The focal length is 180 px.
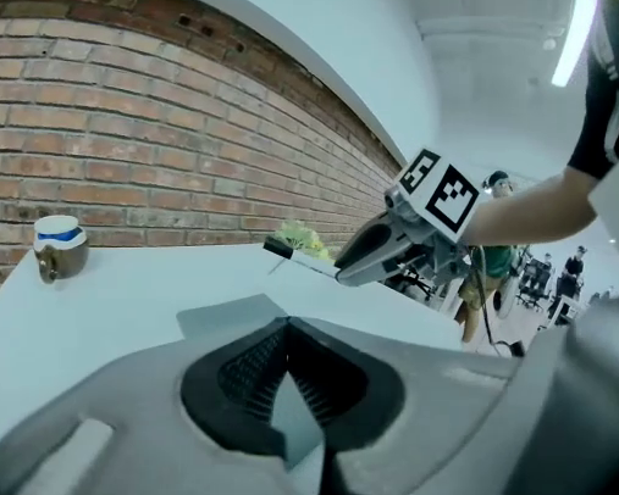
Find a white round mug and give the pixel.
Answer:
(60, 248)

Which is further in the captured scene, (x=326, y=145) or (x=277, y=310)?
(x=326, y=145)

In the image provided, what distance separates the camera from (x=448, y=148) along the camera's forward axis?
95.01 inches

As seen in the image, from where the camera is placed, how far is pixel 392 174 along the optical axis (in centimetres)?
158.3

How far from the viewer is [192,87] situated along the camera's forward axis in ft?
1.10

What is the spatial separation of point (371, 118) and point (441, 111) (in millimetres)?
2539

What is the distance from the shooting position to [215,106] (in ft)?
1.34

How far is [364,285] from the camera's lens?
0.51m

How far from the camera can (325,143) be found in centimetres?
80.3

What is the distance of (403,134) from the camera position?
115.5cm

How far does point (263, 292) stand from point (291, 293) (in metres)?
0.06

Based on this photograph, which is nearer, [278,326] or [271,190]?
[278,326]

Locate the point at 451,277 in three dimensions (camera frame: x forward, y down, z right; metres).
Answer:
(0.221, 0.043, 0.190)

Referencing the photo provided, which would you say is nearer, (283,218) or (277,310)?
(277,310)

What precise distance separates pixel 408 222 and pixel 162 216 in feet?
1.92

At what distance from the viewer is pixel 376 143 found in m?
1.17

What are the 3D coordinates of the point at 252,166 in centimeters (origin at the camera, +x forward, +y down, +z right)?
(58.3, -28.3, -19.8)

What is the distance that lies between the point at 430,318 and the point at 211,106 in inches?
32.61
